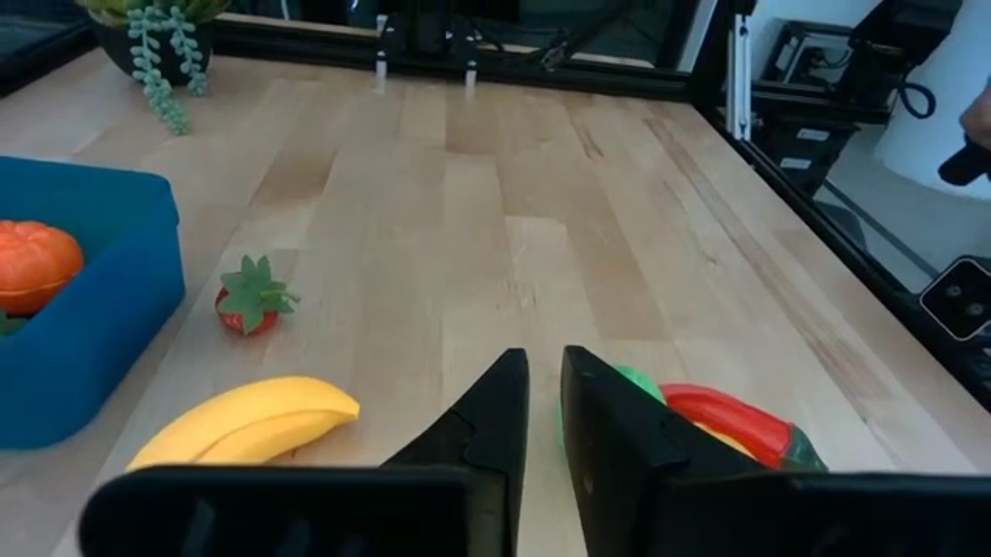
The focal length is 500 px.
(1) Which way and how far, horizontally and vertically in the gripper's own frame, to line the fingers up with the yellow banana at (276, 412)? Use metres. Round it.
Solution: left 0.10 and down 0.06
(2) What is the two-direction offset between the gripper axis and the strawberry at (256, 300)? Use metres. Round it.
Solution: left 0.13 and down 0.04
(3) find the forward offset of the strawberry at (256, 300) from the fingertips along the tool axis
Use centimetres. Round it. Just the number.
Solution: 14
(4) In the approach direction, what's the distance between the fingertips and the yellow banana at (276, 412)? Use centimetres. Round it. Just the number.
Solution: 7
